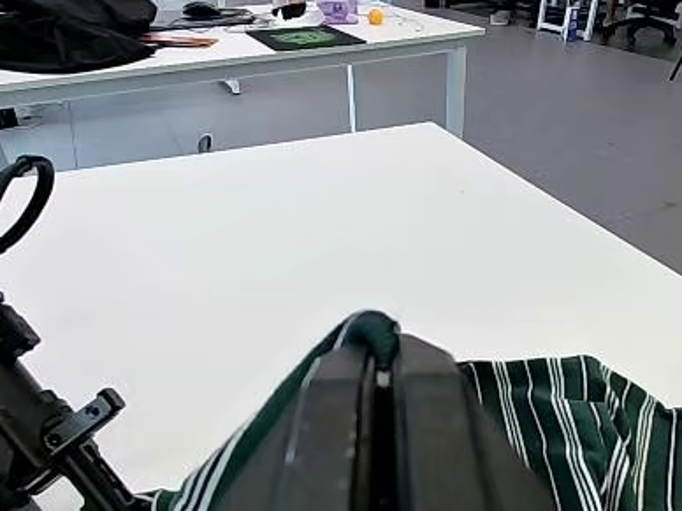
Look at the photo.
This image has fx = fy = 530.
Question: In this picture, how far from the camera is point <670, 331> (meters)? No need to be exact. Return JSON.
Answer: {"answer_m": 0.40}

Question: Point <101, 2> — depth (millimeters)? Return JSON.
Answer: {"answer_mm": 1199}

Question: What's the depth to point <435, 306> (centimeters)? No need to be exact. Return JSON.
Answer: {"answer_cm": 46}

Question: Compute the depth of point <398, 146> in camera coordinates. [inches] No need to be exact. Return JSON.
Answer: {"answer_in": 30}

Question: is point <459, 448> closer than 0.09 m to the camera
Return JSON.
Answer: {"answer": true}

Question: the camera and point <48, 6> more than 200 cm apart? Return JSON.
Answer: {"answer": false}

